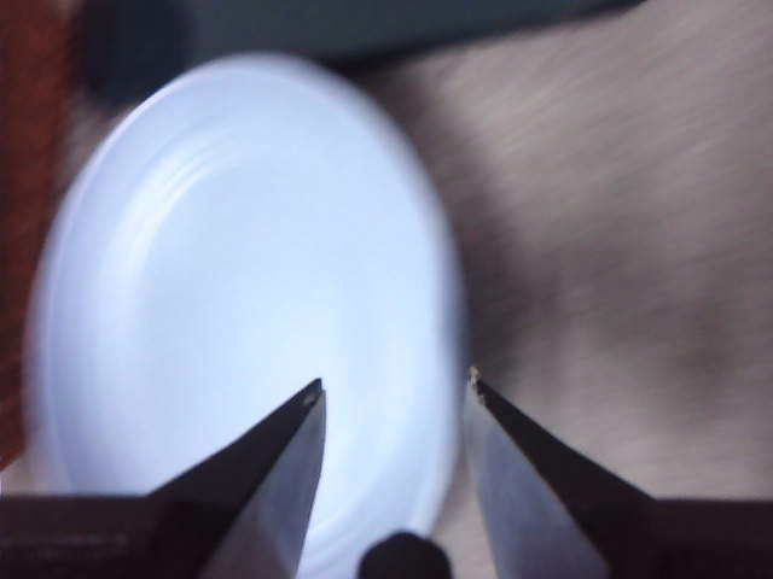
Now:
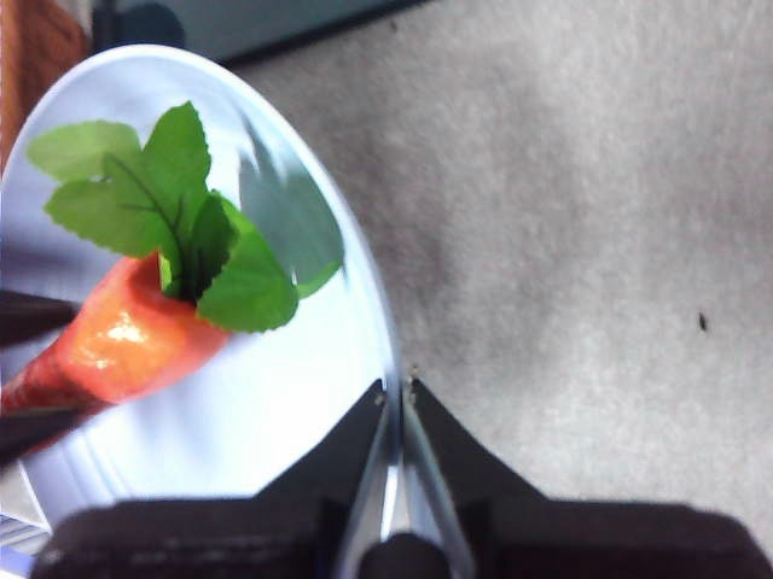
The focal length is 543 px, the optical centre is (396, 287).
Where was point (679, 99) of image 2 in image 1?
out of view
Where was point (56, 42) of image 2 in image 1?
[26, 37]
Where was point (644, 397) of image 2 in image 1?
out of view
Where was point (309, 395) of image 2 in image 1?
out of view
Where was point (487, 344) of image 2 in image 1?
hidden
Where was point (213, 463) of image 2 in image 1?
out of view
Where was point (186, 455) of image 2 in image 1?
out of view
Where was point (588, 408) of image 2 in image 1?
out of view
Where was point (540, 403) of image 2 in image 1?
out of view
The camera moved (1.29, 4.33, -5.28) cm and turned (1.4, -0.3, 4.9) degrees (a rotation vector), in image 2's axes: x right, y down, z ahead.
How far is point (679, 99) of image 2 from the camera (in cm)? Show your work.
Match in image 1: out of view, so can't triangulate
Depth by eye ≈ 17.9 cm
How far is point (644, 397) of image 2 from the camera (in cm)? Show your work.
Match in image 1: out of view, so can't triangulate
Depth by eye ≈ 18.2 cm
